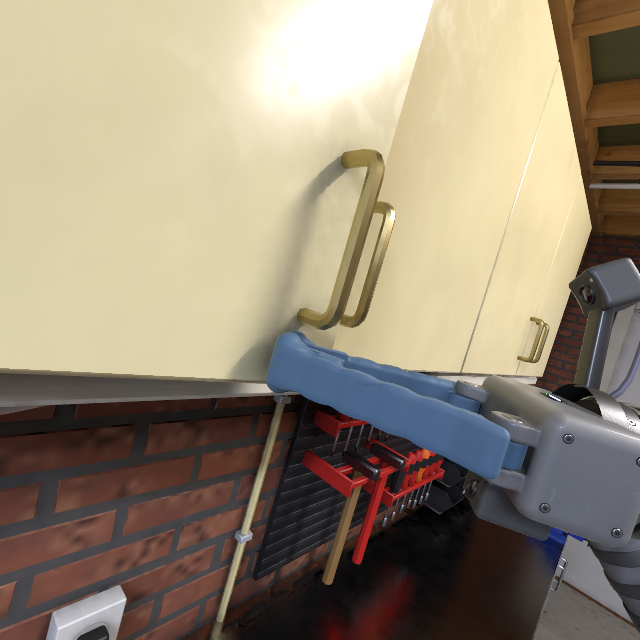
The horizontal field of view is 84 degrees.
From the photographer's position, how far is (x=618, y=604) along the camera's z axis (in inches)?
97.09

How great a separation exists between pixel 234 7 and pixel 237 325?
0.149 meters

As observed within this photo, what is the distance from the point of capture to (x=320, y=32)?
0.190 meters

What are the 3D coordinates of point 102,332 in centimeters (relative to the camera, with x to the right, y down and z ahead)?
(-9.6, 0.5, 15.7)

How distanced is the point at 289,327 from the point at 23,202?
138 mm

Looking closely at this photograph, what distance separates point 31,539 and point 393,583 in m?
0.842

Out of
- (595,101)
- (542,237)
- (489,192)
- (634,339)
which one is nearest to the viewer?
(489,192)

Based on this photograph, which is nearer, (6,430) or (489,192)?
(6,430)

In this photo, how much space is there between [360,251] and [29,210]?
0.485 feet

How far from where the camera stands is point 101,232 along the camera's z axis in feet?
0.485

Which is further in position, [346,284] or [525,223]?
[525,223]

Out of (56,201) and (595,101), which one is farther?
(595,101)

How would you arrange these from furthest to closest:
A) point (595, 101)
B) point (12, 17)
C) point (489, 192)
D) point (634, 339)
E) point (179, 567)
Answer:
1. point (634, 339)
2. point (595, 101)
3. point (179, 567)
4. point (489, 192)
5. point (12, 17)

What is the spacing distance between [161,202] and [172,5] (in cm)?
7.7

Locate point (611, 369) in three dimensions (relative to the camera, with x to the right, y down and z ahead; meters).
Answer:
(2.151, 0.365, 2.634)

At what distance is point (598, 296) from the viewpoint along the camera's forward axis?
0.190 metres

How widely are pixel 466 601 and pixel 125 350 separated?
3.795 ft

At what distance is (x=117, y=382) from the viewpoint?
20.8 centimetres

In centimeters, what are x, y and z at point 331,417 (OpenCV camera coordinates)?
(2.3, 19.8, 72.4)

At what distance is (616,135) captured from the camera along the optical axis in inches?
72.70

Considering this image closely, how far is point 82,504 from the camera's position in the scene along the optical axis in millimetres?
462

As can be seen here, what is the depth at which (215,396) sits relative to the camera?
26.5 centimetres

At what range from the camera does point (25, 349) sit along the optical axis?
141 mm
